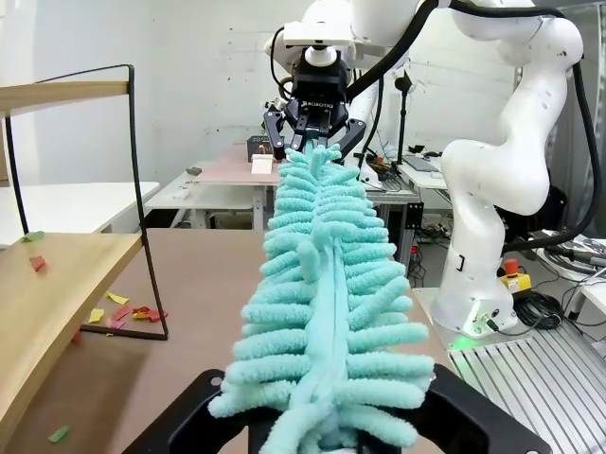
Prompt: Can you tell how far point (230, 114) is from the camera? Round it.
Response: I'd say 2.91 meters.

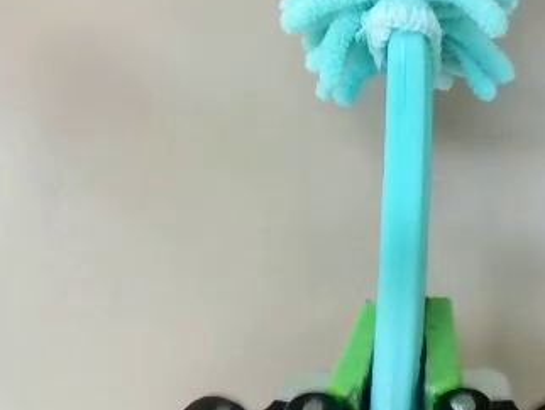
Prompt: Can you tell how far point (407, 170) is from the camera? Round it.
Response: I'd say 0.12 meters.

